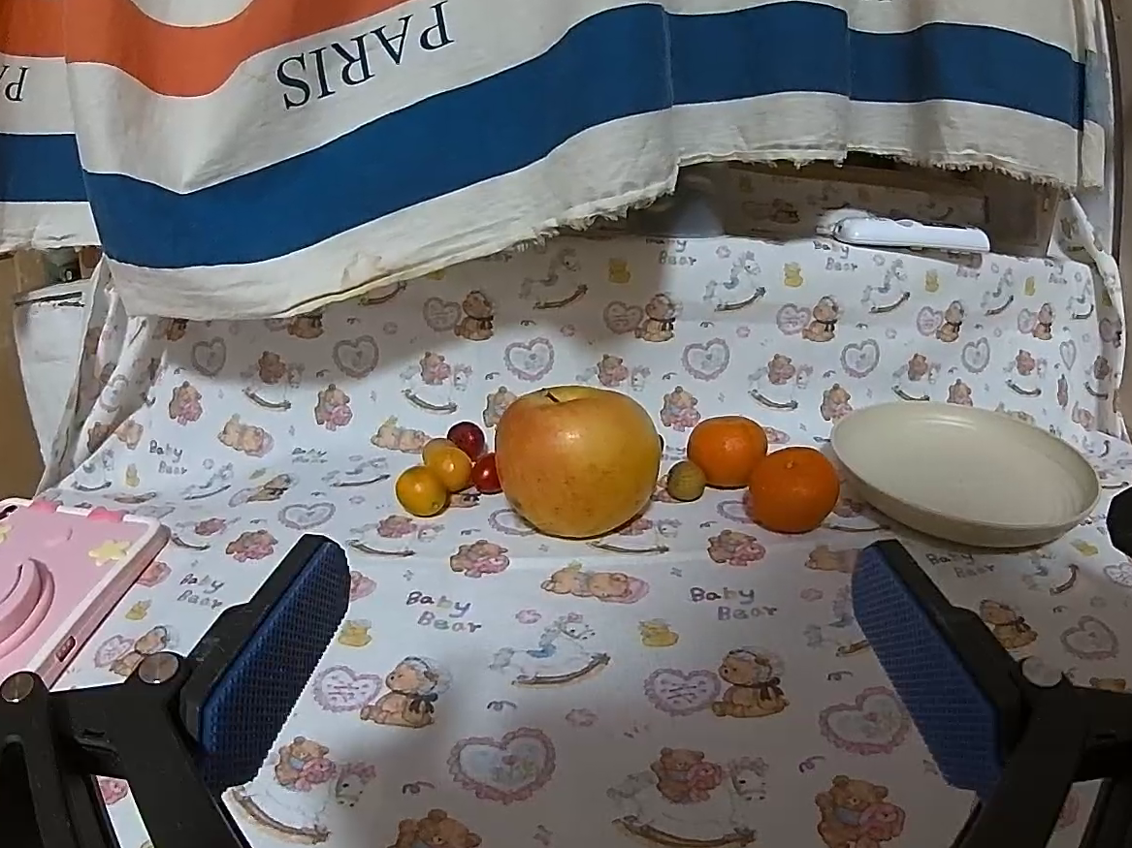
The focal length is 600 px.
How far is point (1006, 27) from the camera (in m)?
0.32
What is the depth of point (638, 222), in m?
0.45
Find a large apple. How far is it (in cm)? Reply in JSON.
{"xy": [580, 454], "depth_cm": 28.7}
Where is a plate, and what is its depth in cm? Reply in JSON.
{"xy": [963, 475], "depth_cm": 34.7}
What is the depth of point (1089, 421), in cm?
47.0
